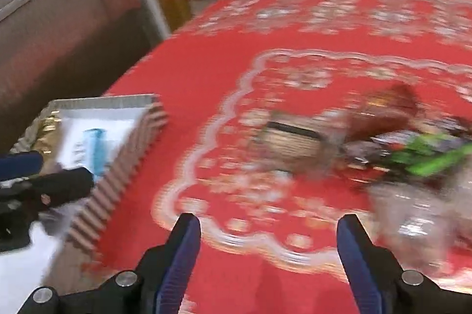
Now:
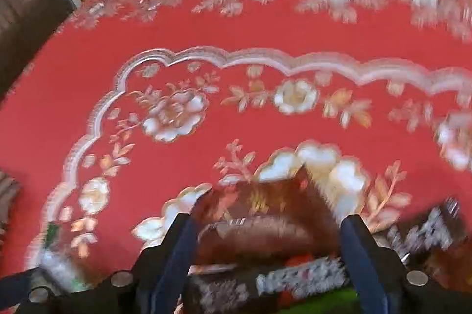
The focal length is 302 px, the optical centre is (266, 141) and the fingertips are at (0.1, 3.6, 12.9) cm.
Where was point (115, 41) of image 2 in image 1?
[240, 44]
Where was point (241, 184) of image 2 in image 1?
[359, 107]
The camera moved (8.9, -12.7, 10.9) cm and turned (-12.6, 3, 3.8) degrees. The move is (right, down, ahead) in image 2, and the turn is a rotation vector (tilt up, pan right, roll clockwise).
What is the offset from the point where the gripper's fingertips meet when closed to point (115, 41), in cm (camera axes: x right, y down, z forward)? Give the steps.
In image 1: (240, 44)
Lens distortion: too large to triangulate
Depth ≈ 28.1 cm
Right of the camera ≈ -16.1 cm
Down from the camera ≈ -10.7 cm
Offset = (right, down, depth) - fingertips = (-16.1, -10.7, 28.1) - (0.1, 3.6, 12.9) = (-16.2, -14.3, 15.2) cm
Is that point where the fingertips would close? no
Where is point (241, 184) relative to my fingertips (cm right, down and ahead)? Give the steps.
In image 1: (359, 107)
Lens distortion: small
With the camera's turn undone = (359, 107) rotated by (12.6, -3, -3.8) degrees = (342, 32)
Shift in y = 32 - 184 = -152 px
Pixels from centre = 32 - 141 = -109 px
Depth = (focal length * move down - pixels from centre * move ahead) / shift = (302 * (-12.7) - (-109) * 10.9) / (-152) = (-3835.4 - (-1188.1)) / (-152) = -2647.3 / (-152) = 17.4 cm
Right of the camera = (x - centre x) * depth / focal length = (241 - 266) * 17.4 / 302 = -1.4 cm
Down from the camera = (y - centre y) * depth / focal length = (184 - 141) * 17.4 / 302 = 2.5 cm
Offset = (right, down, depth) - fingertips = (-1.4, 2.5, 17.4) - (0.1, 3.6, 12.9) = (-1.5, -1.1, 4.5) cm
Is that point where the fingertips would close? no
